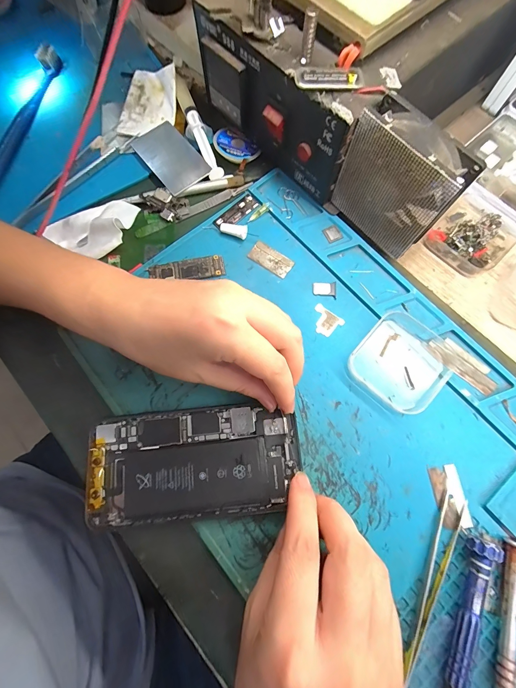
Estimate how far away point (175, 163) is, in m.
0.277
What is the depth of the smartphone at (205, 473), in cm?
21.0
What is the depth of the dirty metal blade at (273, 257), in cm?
25.6
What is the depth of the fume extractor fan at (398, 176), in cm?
22.1
